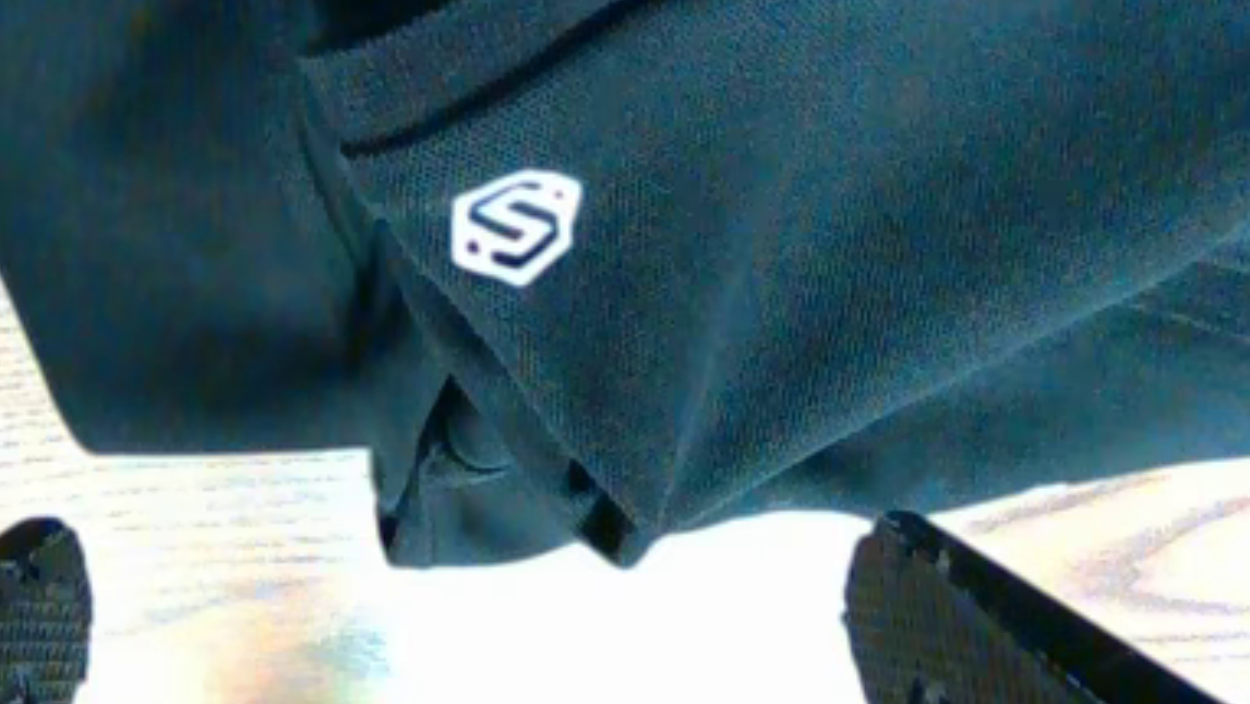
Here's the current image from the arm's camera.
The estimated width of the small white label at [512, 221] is 1.7 cm.
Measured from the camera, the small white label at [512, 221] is 15.1 cm away.
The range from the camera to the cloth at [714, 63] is 14.6 cm.
